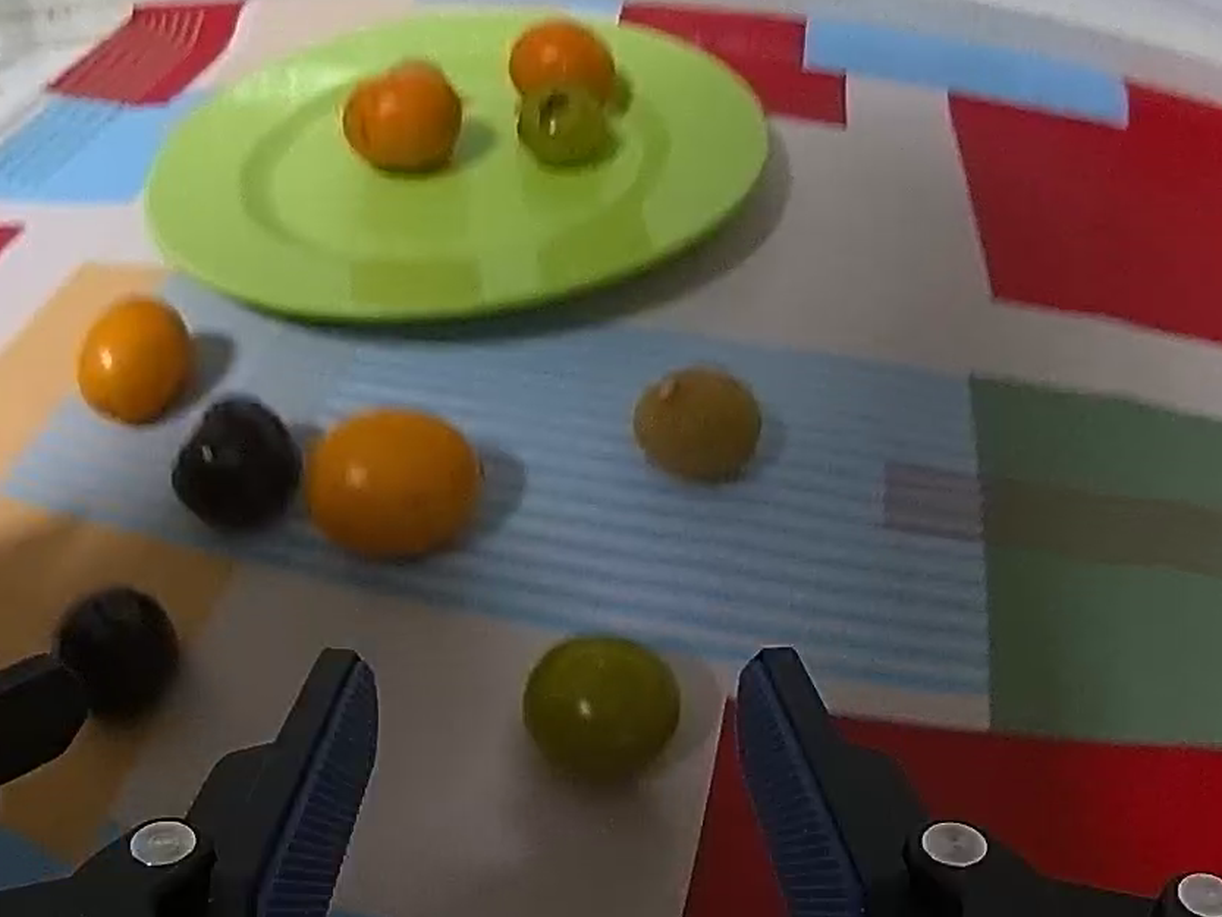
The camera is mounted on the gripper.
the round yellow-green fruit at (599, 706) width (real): 1.1 inches
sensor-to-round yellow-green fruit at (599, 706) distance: 5.8 inches
